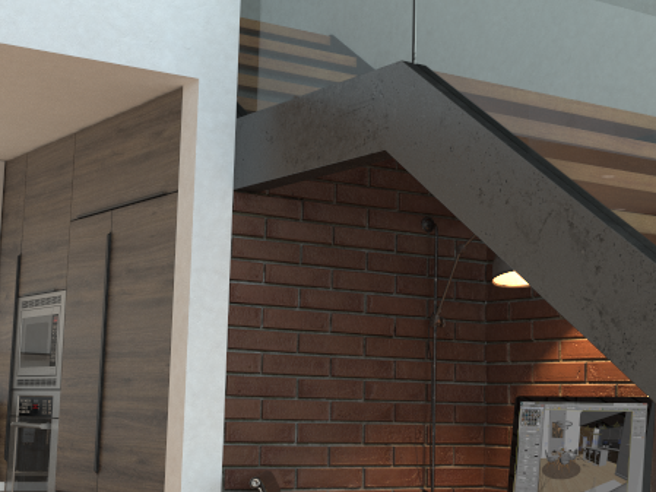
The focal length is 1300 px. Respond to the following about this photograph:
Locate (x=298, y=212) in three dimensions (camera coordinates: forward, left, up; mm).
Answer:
(4911, 110, 128)

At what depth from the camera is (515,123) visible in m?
3.52

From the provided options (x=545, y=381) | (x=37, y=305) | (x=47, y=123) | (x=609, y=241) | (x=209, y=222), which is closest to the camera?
(x=609, y=241)

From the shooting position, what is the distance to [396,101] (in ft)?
12.9

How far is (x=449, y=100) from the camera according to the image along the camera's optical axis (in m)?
3.70

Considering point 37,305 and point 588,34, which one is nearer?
point 588,34

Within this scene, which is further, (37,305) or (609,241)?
(37,305)

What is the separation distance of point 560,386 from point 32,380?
2393 mm

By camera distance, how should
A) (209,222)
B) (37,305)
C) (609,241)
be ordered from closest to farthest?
(609,241) < (209,222) < (37,305)

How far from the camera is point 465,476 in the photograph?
523 centimetres

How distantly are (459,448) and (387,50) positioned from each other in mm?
1873

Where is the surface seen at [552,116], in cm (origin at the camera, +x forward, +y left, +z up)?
(339, -59, 34)

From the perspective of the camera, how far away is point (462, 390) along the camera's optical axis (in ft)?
17.3

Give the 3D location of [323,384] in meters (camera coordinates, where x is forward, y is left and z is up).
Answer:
(4.90, 0.02, -0.52)

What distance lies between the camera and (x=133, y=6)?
4613 mm

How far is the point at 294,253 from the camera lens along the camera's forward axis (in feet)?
16.0

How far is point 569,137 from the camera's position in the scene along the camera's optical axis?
10.9ft

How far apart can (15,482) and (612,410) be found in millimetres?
3295

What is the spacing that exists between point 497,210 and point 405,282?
1.70 meters

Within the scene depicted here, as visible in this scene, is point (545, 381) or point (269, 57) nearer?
point (269, 57)

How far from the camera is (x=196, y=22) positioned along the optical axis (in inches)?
187

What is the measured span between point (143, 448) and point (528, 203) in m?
2.07

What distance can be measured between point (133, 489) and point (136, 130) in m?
1.40
